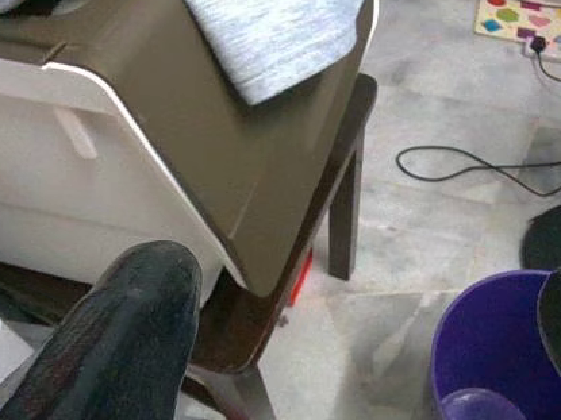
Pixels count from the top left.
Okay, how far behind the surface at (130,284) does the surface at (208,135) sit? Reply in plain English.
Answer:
I'd say 20.4 cm.
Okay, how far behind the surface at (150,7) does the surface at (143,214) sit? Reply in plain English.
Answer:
I'd say 5.7 cm.
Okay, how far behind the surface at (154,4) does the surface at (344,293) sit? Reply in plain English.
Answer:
I'd say 72.1 cm.
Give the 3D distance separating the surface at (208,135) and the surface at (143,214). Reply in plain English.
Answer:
6.3 cm
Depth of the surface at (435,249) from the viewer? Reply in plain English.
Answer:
That's 102.3 cm.
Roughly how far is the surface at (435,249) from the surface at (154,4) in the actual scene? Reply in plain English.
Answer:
It's about 85.8 cm.
